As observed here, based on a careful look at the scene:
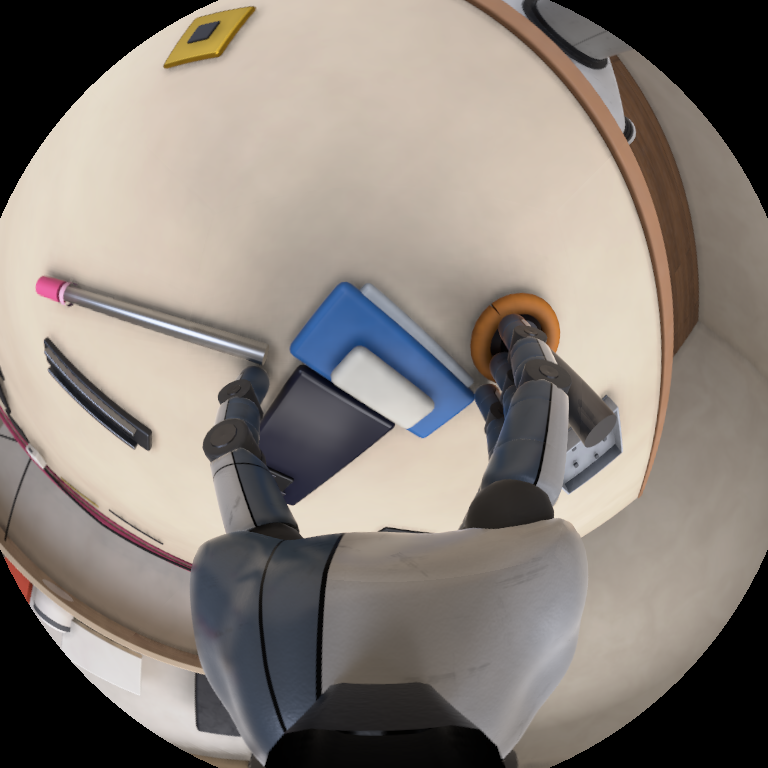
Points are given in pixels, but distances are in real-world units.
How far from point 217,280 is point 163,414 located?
136 millimetres

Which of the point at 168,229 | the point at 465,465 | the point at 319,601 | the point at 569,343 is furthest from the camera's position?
the point at 465,465

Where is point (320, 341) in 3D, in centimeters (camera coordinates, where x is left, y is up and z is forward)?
(3.2, 2.1, 12.2)

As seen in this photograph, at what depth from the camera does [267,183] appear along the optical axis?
81 mm

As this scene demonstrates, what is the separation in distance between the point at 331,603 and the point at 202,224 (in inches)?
5.95

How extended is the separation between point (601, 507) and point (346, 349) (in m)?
0.794

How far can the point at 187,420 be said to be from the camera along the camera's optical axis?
160 mm

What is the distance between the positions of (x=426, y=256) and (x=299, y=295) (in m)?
0.065

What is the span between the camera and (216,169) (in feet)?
0.230

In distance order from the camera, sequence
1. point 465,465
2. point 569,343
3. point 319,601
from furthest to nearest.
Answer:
point 465,465
point 569,343
point 319,601

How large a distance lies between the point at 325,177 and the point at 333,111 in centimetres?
3.6

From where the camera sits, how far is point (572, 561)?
0.91 inches

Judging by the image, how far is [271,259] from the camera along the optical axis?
0.104 metres

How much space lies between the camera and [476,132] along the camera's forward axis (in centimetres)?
7.0

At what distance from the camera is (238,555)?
3.3cm

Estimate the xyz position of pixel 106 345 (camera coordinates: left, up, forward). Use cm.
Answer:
(22.1, 3.1, 11.1)

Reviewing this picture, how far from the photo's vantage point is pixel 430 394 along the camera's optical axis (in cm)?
14.8

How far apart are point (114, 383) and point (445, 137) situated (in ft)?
0.968

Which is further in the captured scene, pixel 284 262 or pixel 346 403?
pixel 346 403

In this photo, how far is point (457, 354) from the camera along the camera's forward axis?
0.471ft

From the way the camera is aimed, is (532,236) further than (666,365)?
No

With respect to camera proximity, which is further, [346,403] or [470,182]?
[346,403]

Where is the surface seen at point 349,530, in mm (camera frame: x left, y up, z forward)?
(44, -189, 285)
